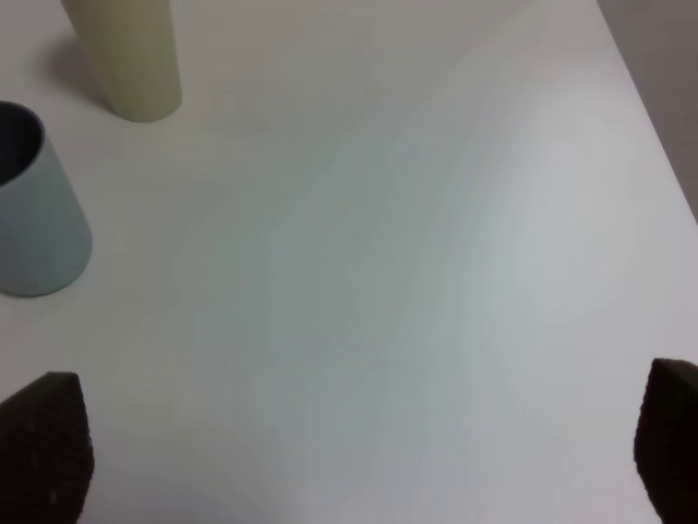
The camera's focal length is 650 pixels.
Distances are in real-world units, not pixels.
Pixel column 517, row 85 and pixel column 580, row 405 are 0.252 meters apart.
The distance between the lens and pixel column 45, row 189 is 0.297 meters.
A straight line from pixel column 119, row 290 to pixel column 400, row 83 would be 0.250 meters long.
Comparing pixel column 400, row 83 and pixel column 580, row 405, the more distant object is pixel column 400, row 83.
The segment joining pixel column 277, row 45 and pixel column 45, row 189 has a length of 0.257 meters.
